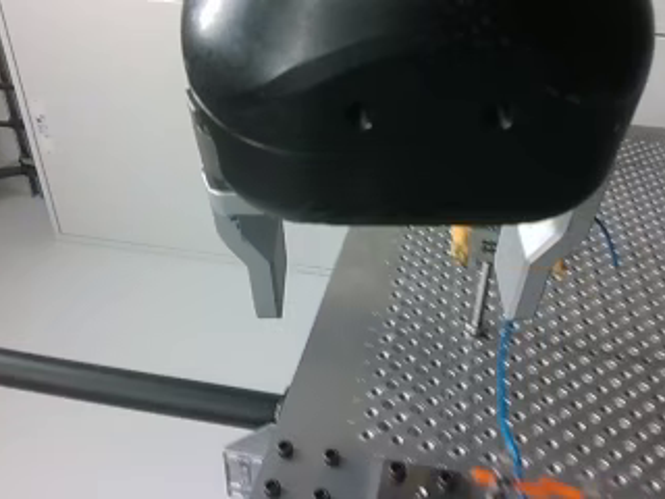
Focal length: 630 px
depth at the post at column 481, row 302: 0.50 meters
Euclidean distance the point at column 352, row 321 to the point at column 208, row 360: 1.04 meters
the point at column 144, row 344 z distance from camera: 1.53 meters
